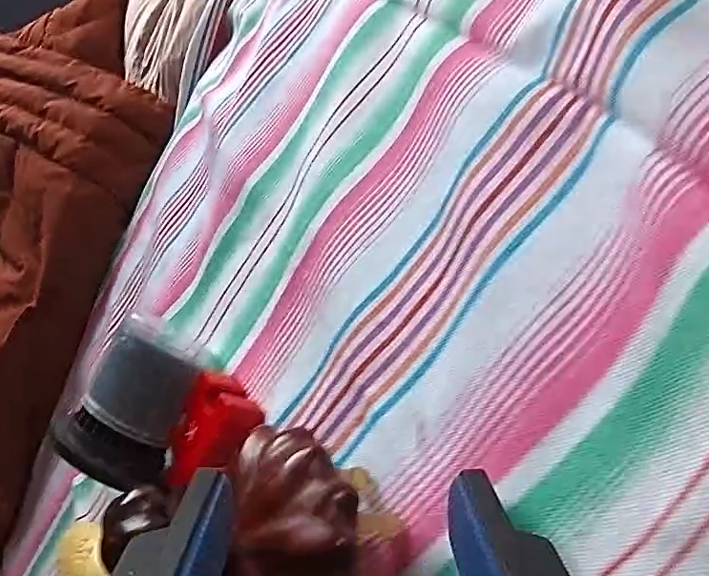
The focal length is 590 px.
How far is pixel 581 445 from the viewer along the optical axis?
0.109 meters

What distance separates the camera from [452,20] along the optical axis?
18.5 centimetres

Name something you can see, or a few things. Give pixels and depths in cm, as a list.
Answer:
- dark brown comb-like toy (298,567): 11.6 cm

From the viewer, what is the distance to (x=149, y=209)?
13.84 inches

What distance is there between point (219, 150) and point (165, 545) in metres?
0.229

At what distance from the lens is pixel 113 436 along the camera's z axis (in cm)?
20.8

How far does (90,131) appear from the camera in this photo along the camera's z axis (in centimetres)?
38.8

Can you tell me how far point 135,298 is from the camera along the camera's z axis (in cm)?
33.0

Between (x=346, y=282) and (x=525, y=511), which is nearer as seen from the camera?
(x=525, y=511)

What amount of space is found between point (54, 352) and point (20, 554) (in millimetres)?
182

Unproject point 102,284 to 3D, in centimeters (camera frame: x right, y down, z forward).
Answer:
(-17.9, -0.4, 39.2)

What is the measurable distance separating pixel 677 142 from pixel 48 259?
0.385 meters

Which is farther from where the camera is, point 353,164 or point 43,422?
point 43,422

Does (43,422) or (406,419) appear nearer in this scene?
(406,419)

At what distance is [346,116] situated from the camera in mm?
215

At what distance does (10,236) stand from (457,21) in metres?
0.395

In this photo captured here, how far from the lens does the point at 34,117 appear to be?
409 millimetres

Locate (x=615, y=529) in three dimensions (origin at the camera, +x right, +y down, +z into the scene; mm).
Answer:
(50, 45, 96)
